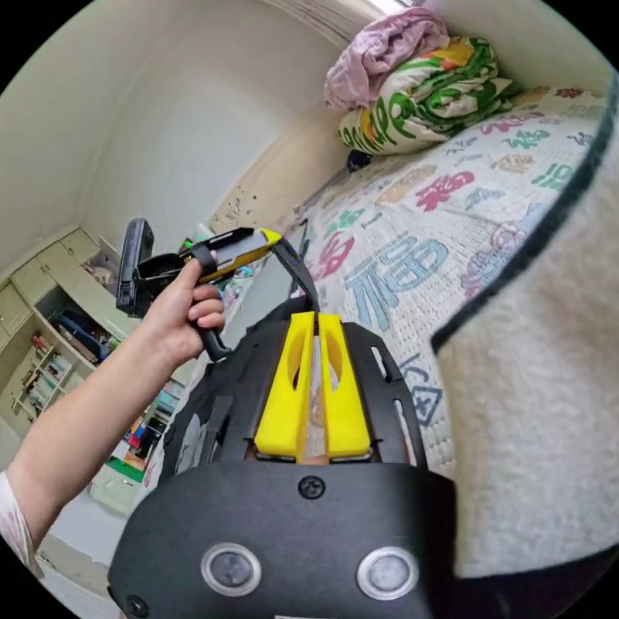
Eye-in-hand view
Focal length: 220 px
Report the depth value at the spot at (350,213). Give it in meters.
0.891 meters or so.
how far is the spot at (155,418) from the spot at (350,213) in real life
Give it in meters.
~3.489 meters
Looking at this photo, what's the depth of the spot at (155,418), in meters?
Estimated at 2.464 meters.
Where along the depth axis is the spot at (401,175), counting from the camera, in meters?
The spot at (401,175) sits about 0.769 meters away.
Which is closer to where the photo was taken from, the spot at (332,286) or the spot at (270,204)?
Looks like the spot at (332,286).
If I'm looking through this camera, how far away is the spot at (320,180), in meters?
It's about 2.223 meters away.
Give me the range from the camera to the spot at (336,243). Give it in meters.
The spot at (336,243) sits about 0.721 meters away.
